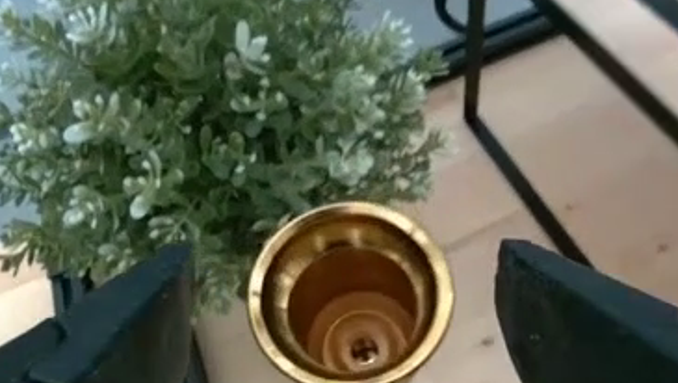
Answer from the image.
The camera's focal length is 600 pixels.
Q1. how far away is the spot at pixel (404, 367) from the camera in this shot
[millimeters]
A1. Roughly 103 millimeters.

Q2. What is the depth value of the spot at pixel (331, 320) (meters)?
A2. I'd estimate 0.111 meters.

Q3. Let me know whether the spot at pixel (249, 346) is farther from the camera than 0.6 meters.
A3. Nope.

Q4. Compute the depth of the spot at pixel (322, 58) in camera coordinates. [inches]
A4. Roughly 8.5 inches from the viewpoint.

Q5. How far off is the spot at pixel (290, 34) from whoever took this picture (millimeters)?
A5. It's 220 millimeters away.

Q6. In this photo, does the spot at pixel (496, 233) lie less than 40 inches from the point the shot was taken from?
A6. Yep.

